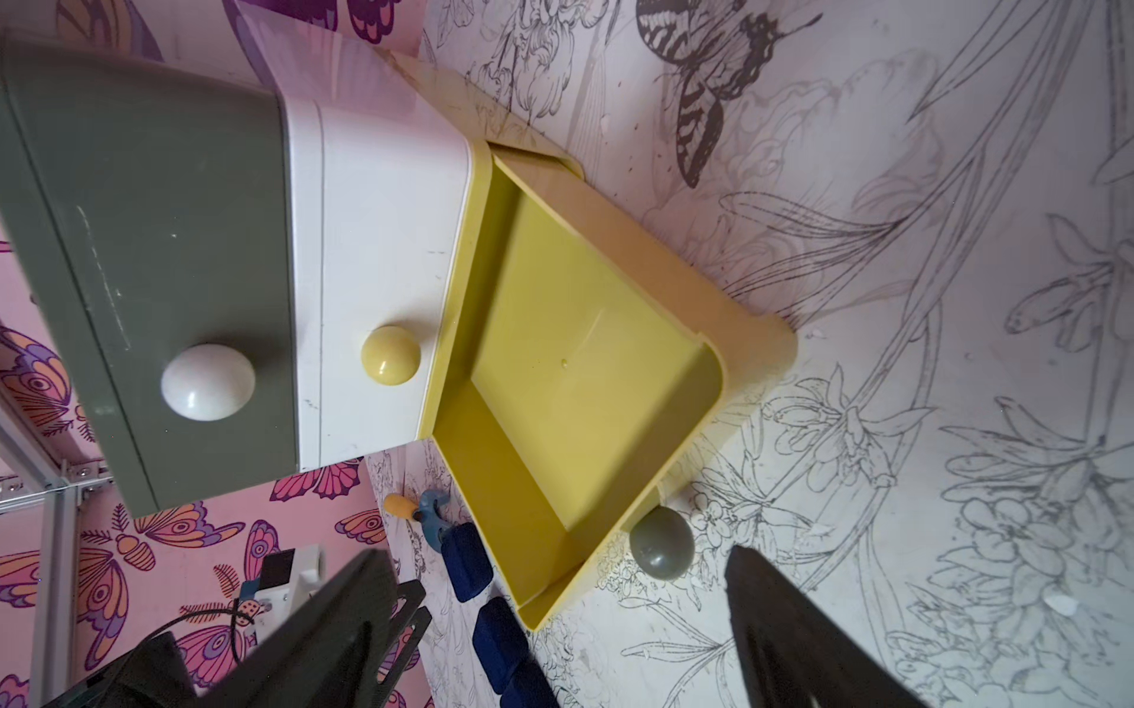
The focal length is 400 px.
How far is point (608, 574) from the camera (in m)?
0.255
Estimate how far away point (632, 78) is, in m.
0.200
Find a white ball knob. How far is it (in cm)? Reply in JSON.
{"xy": [210, 374], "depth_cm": 15.1}
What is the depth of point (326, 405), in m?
0.200
